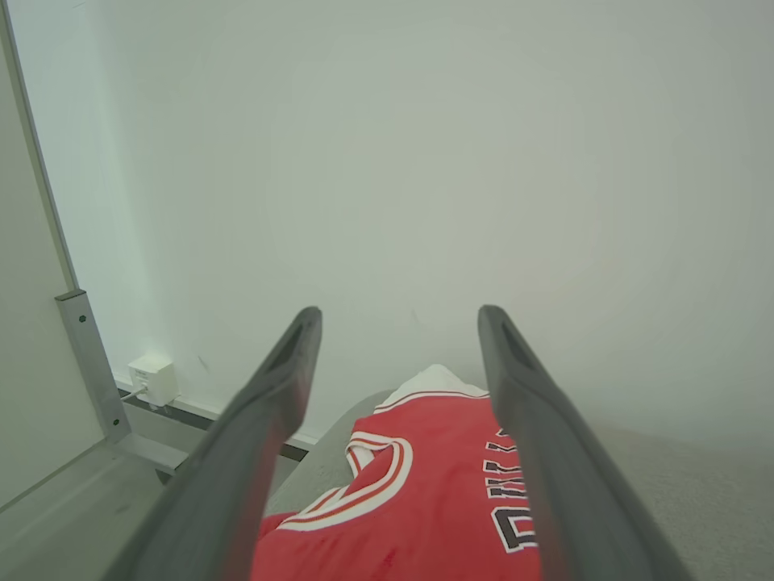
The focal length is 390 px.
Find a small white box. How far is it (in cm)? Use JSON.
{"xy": [153, 376], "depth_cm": 84.9}
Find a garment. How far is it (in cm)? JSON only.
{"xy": [425, 521], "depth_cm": 25.6}
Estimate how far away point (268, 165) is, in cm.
62.4
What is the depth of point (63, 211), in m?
0.741
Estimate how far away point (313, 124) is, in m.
0.575
